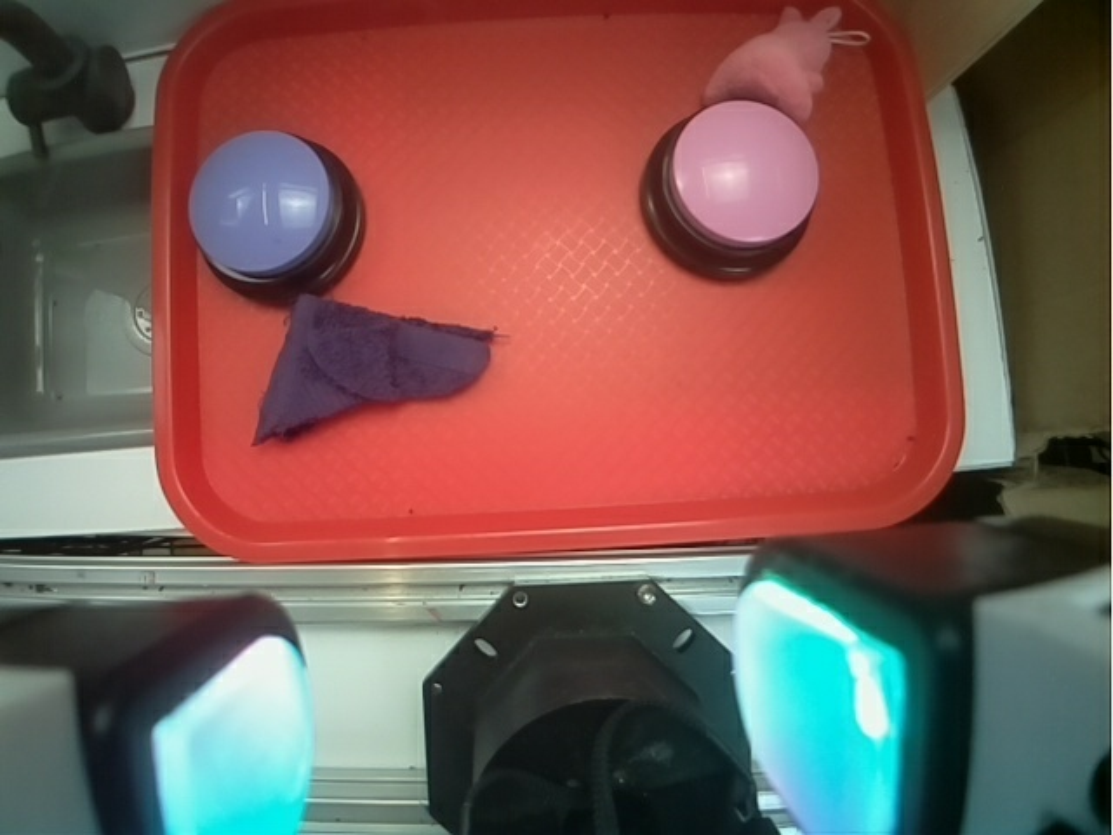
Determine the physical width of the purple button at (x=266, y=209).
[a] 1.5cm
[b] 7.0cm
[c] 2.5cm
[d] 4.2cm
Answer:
b
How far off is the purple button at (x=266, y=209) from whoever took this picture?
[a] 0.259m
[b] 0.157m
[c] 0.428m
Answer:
a
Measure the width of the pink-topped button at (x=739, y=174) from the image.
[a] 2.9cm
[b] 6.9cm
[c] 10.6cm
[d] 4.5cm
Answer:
b
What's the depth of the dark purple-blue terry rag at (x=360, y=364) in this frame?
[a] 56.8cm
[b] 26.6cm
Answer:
b
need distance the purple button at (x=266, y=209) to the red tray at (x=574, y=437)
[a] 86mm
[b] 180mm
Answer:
b
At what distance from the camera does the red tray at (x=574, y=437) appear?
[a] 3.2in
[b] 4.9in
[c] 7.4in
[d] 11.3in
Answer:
d
